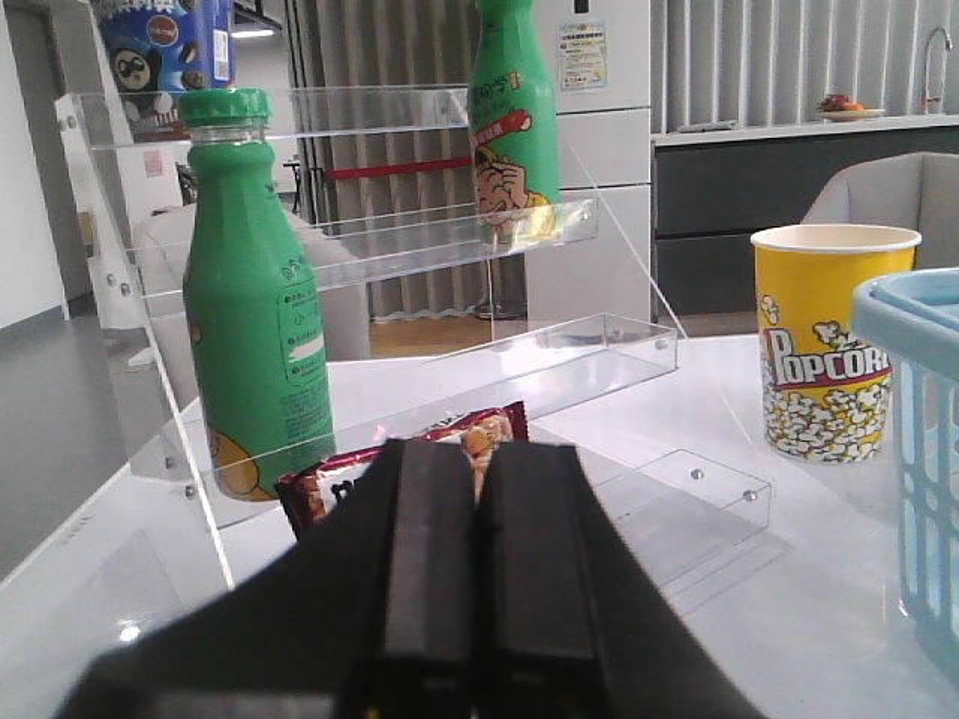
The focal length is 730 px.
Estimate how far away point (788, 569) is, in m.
0.463
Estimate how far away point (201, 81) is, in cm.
46.6
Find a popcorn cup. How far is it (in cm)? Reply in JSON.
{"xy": [824, 375], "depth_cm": 56.6}
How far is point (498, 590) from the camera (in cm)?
7.8
